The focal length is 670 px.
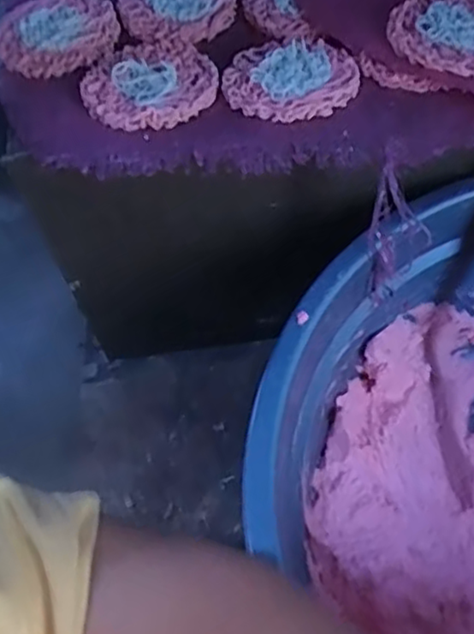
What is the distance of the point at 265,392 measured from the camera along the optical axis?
361mm

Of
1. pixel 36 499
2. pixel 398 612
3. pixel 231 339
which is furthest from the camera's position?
pixel 231 339

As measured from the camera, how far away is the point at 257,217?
44.6 cm

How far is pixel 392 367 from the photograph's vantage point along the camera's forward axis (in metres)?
0.45

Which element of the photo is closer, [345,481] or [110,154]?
[110,154]

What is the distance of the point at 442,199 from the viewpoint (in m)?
0.42

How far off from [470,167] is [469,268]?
0.08 meters

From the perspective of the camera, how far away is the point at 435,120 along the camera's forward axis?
1.191ft

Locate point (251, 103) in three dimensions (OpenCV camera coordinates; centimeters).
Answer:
(0.8, -12.3, 38.1)

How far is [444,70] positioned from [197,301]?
0.25 m

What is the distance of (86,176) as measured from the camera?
37.1 centimetres

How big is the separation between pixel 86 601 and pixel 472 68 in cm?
32.4

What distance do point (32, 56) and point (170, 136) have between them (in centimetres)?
11.3

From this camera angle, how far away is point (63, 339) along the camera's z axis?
163.8cm

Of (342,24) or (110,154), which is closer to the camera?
(110,154)

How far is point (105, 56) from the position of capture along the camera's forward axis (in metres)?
0.41

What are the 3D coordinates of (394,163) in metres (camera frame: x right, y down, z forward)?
(0.083, -0.081, 0.345)

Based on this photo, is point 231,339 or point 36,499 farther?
point 231,339

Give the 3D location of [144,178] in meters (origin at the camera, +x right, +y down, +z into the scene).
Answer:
(-0.051, -0.077, 0.374)

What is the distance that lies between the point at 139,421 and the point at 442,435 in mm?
240

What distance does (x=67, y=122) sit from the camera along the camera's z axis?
1.243 feet

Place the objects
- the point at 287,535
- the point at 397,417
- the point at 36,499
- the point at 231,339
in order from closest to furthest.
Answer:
1. the point at 36,499
2. the point at 287,535
3. the point at 397,417
4. the point at 231,339

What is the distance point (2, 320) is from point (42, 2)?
4.198 ft
